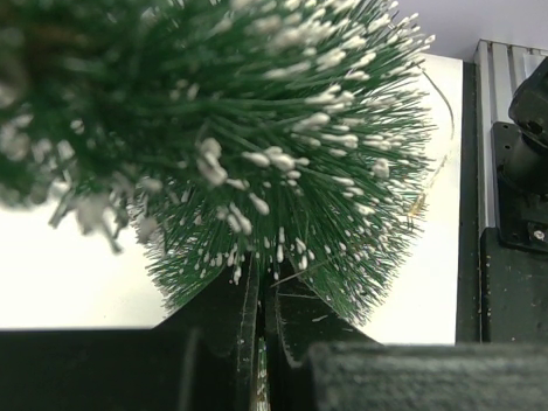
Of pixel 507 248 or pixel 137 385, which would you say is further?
pixel 507 248

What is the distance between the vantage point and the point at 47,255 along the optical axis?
0.445m

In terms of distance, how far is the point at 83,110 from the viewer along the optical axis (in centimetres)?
7.5

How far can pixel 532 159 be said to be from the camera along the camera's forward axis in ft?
1.578

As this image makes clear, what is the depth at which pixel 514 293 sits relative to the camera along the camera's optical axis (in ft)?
1.432

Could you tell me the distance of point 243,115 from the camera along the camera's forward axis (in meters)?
0.086

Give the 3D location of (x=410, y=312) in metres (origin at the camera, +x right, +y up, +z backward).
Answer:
(0.124, -0.097, -0.422)

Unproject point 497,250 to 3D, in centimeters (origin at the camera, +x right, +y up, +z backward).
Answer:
(22.6, -4.5, -46.9)

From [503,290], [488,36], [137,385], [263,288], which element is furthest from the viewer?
[488,36]

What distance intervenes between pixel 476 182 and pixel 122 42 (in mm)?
530

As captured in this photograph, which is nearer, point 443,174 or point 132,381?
point 132,381

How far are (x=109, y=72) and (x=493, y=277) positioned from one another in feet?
1.487

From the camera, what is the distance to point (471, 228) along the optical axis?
49.5 centimetres

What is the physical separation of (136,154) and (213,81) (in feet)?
0.063

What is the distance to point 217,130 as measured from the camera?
0.084 m

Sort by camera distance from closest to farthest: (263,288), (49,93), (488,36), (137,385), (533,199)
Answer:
(137,385) → (49,93) → (263,288) → (533,199) → (488,36)

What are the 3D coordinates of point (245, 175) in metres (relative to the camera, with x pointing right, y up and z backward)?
(-0.006, 0.006, -0.089)

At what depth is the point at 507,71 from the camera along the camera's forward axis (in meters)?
0.681

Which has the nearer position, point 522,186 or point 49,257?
point 49,257

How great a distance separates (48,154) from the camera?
0.074m

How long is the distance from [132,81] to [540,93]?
451 millimetres

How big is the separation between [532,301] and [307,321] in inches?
16.73
